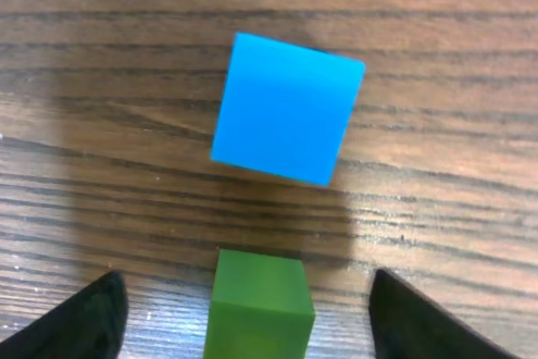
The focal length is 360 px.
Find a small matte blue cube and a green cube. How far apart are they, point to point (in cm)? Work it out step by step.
Small matte blue cube: pixel (293, 84), depth: about 7.2 cm
Green cube: pixel (262, 307), depth: about 8.6 cm
Difference across the image: about 5.0 cm
Depth difference = 8.6 - 7.2 = 1.4 cm
Straight-line distance = sqrt(difference across the image^2 + depth difference^2) = sqrt(5.0^2 + 1.4^2) = 5.2 cm
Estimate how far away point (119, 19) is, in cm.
9.4
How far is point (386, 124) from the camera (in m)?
0.099
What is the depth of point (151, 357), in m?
0.123
